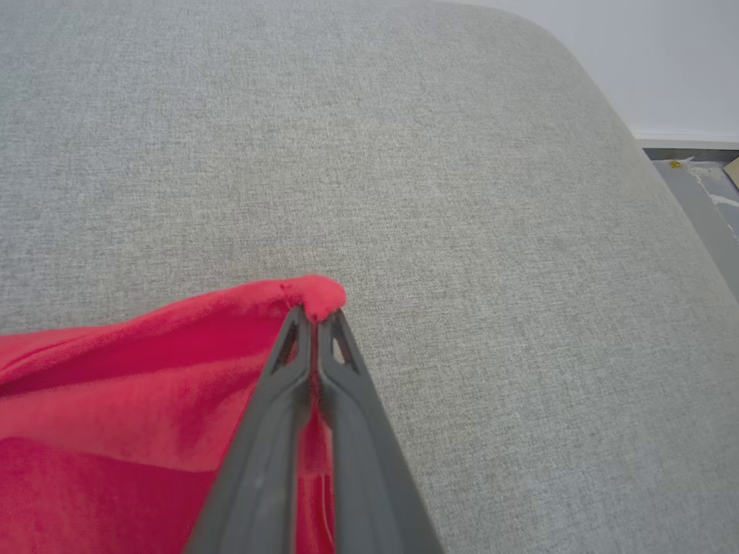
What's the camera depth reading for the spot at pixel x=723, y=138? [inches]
Roughly 30.2 inches from the viewpoint.
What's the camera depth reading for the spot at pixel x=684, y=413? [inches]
About 7.0 inches.
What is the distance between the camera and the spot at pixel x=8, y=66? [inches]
The spot at pixel x=8, y=66 sits about 6.7 inches away.
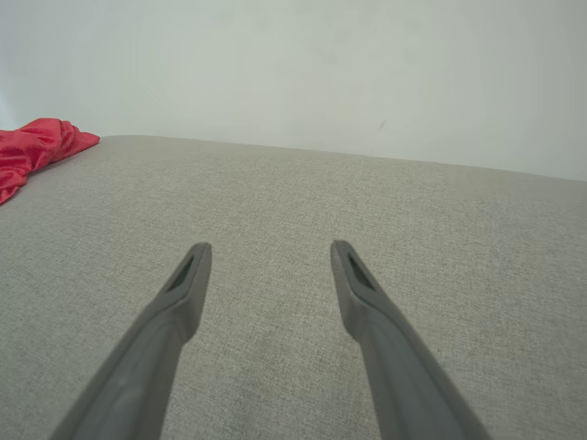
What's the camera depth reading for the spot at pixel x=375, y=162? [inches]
Roughly 15.6 inches from the viewpoint.
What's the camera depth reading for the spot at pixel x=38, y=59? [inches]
About 29.5 inches.
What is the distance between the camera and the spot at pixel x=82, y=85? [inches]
The spot at pixel x=82, y=85 sits about 29.2 inches away.
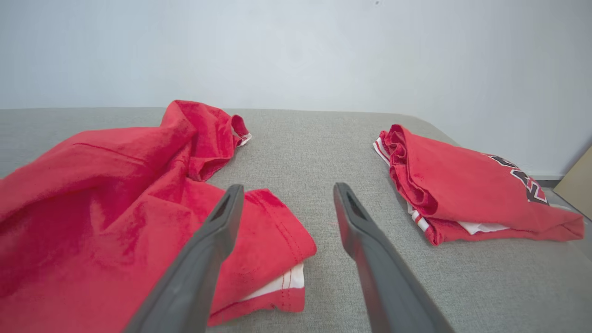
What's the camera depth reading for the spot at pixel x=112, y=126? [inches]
Roughly 13.1 inches from the viewpoint.
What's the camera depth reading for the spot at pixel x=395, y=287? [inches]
About 2.5 inches.
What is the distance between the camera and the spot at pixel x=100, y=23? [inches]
The spot at pixel x=100, y=23 sits about 18.7 inches away.
